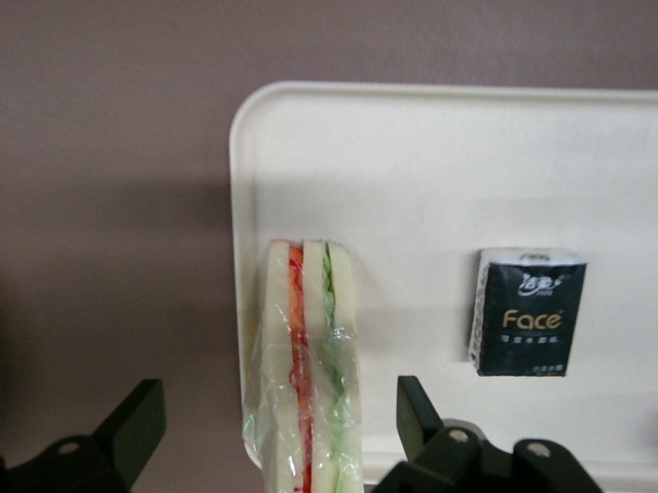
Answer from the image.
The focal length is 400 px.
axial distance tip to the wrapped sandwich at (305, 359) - 4.3 cm.
